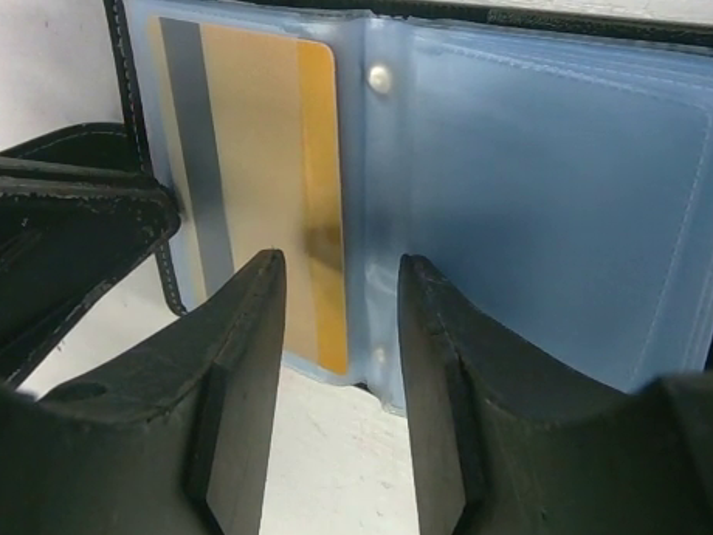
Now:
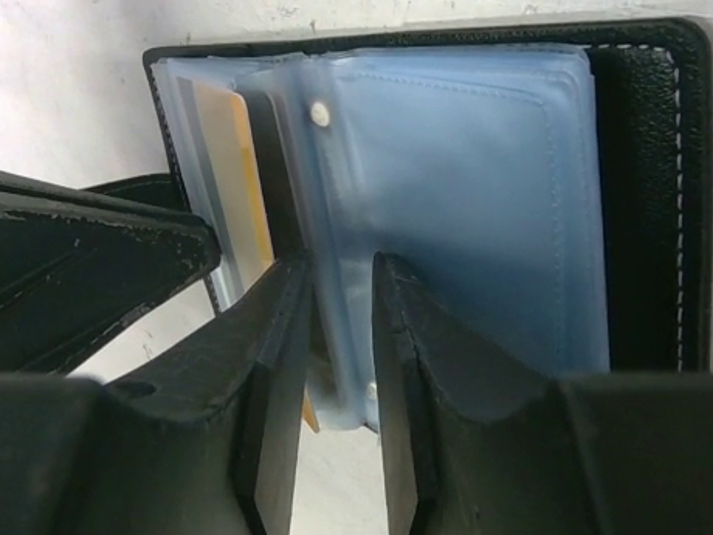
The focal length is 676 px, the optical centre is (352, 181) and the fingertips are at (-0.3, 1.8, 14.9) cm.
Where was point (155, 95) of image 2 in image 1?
[117, 32]
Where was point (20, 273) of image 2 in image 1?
out of view
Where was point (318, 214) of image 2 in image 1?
[357, 189]
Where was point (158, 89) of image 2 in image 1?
[127, 25]
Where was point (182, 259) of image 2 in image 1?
[142, 227]
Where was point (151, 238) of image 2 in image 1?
[108, 207]
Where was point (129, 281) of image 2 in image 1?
[86, 259]
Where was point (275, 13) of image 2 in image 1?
out of view
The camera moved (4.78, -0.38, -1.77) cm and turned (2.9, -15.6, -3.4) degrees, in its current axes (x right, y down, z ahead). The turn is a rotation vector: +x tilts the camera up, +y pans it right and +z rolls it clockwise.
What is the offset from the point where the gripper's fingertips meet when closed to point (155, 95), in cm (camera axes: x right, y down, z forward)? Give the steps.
Match in image 1: (117, 32)
Lens distortion: small
Without the rotation = (117, 32) rotated by (-2.9, 15.6, 3.4) degrees = (319, 67)
Parallax in x = 319 - 155 = 164 px
Pixels from centre = 319 - 352 = -33 px
Depth = (focal length * move right - pixels from centre * move ahead) / parallax = (676 * 4.78 - (-33) * (-1.77)) / 164 = (3231.28 - 58.41) / 164 = 3172.87 / 164 = 19.3 cm
Right of the camera = (x - centre x) * depth / focal length = (155 - 352) * 19.3 / 676 = -5.6 cm
Down from the camera = (y - centre y) * depth / focal length = (95 - 181) * 19.3 / 676 = -2.5 cm
From the fingertips = (right, down, depth) - fingertips = (-5.6, -2.5, 19.3) - (-0.3, 1.8, 14.9) = (-5.3, -4.3, 4.4) cm
Is that point where the fingertips would close? no
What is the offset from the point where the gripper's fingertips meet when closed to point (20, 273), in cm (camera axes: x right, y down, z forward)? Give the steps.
Match in image 1: out of view, so can't triangulate
Estimated depth ≈ 17.0 cm
Right of the camera = (x - centre x) * depth / focal length = (20 - 352) * 17.0 / 676 = -8.3 cm
Down from the camera = (y - centre y) * depth / focal length = (273 - 181) * 17.0 / 676 = 2.3 cm
From the fingertips = (right, down, depth) - fingertips = (-8.3, 2.3, 17.0) - (-0.3, 1.8, 14.9) = (-8.0, 0.5, 2.1) cm
Is that point where the fingertips would close? no
